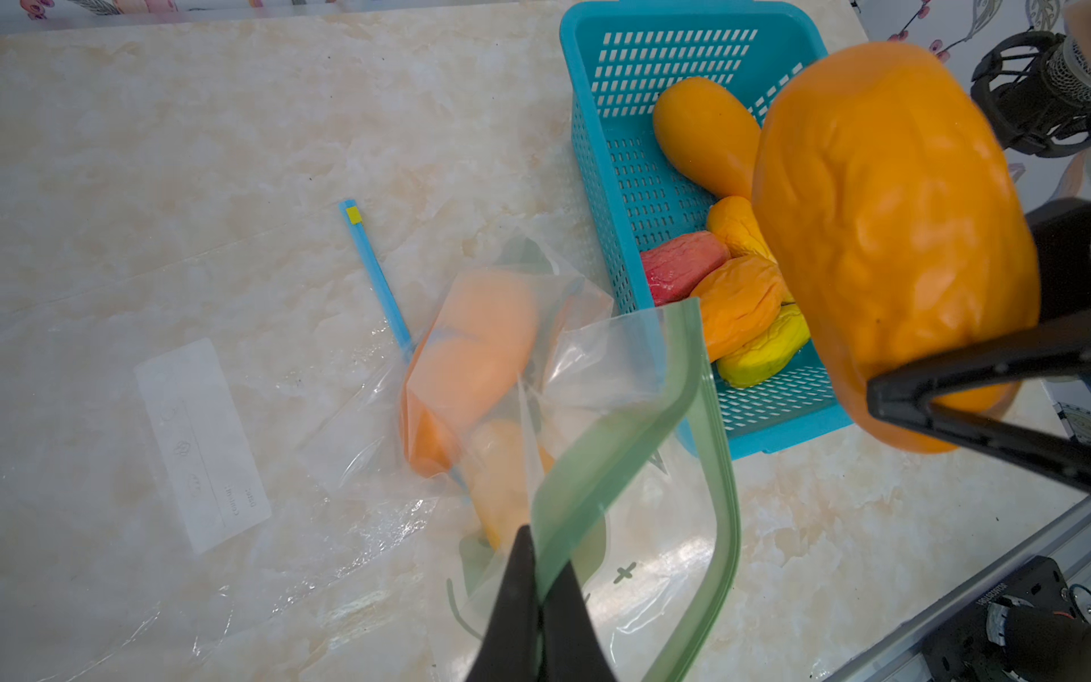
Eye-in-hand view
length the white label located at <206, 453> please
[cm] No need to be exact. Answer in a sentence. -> The estimated length of the white label located at <206, 453> is 14 cm.
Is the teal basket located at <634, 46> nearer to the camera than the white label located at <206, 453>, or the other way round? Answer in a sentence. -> Between the teal basket located at <634, 46> and the white label located at <206, 453>, the nearer to the camera turns out to be the white label.
